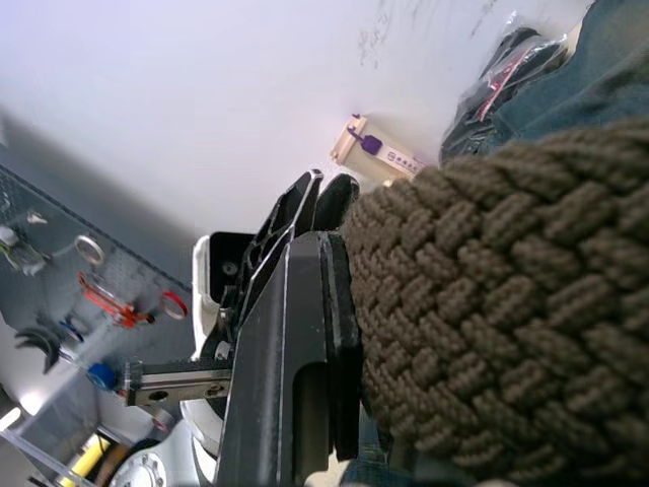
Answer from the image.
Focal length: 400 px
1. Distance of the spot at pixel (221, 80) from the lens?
Around 0.809 m
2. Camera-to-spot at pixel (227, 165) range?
Around 0.920 m
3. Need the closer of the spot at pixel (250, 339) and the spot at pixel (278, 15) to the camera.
The spot at pixel (250, 339)
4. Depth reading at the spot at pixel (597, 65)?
Around 0.377 m
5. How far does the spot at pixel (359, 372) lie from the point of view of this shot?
Around 0.061 m
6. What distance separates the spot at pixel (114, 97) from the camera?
Around 0.929 m
